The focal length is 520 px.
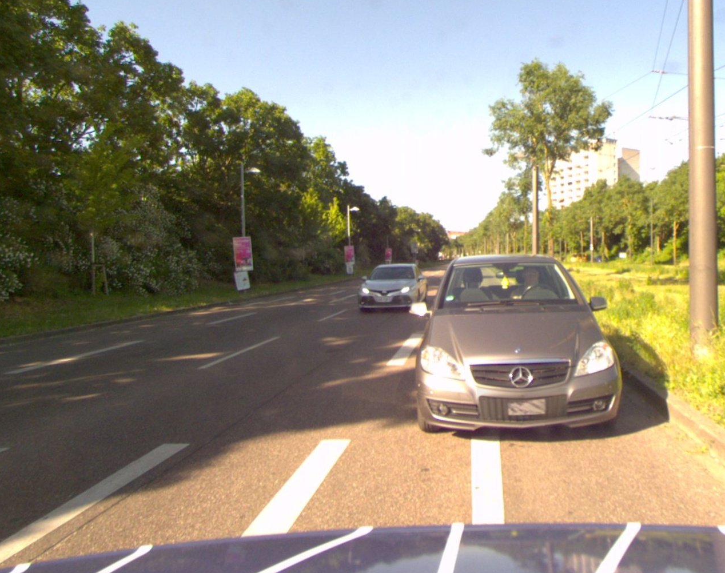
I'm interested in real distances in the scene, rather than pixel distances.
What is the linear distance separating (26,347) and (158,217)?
13647mm

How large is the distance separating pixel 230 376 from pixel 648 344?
6.02 meters

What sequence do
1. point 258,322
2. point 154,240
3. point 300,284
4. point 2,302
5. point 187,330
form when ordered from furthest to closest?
point 300,284
point 154,240
point 2,302
point 258,322
point 187,330

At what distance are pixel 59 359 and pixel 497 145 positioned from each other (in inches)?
613

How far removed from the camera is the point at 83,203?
23.6 meters

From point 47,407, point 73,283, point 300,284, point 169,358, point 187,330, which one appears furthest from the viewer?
point 300,284

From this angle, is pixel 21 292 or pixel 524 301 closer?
pixel 524 301

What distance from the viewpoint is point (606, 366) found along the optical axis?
164 inches

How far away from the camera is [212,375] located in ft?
28.2

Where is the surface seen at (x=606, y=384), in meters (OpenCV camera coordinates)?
(2.05, 0.82, 4.07)

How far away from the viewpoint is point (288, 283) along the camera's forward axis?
116ft

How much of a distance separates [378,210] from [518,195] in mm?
31650

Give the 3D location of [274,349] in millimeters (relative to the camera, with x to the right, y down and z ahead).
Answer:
(-1586, 1212, 10814)

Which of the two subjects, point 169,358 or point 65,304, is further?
point 65,304

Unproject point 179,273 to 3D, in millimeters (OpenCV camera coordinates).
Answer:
(-7396, -639, 24067)

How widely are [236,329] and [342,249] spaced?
4183 cm

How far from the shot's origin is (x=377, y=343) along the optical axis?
35.5 ft

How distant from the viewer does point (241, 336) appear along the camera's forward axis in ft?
42.5

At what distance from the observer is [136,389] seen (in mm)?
8144

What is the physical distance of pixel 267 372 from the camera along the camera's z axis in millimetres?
8618

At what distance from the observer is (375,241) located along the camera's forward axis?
67.2 metres

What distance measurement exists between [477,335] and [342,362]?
479 cm

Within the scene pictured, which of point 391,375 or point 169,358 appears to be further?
point 169,358
